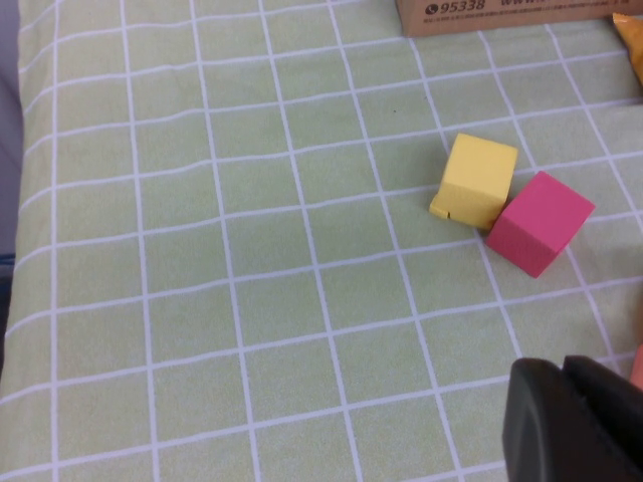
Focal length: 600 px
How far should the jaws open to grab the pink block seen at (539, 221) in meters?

0.036 metres.

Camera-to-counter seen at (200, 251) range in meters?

0.357 metres.

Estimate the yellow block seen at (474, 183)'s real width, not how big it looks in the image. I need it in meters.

0.035 metres.

